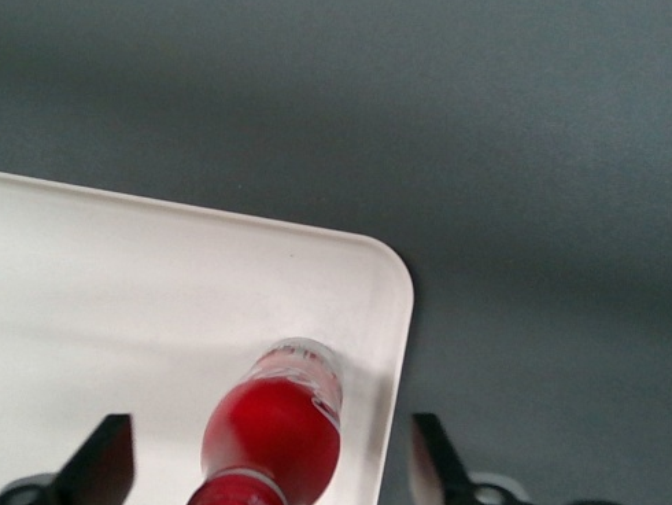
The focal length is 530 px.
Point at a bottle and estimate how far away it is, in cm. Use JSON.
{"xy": [272, 435], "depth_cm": 18.4}
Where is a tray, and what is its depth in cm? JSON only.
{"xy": [28, 308], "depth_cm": 31.7}
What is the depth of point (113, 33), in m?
0.322
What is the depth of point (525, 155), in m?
0.305
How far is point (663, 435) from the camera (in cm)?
29.3
